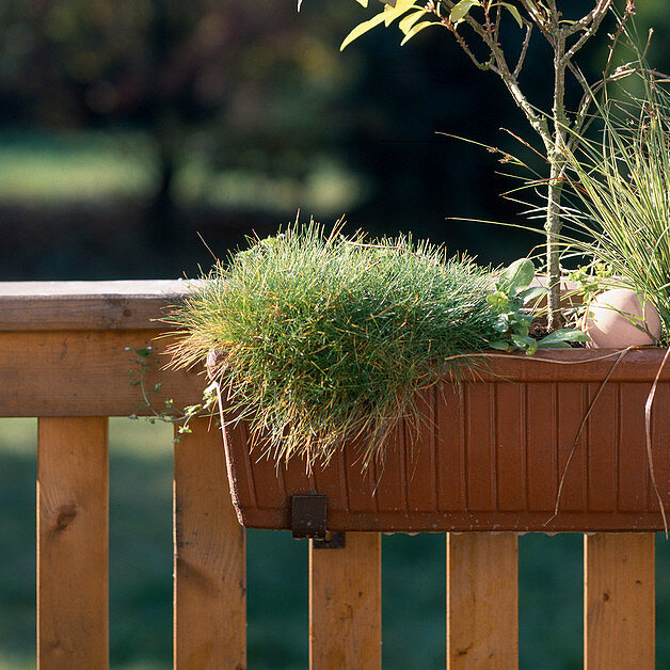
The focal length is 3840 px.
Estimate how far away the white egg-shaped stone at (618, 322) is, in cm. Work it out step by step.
Endpoints: (585, 318), (660, 319)
True size ≈ 7.6 cm
Apparent size = √((660 - 585)² + (319 - 318)²) = 75 px
Distance from the camera = focal length · true size / apparent size = 3840 · 7.6 / 75 = 389.1 cm
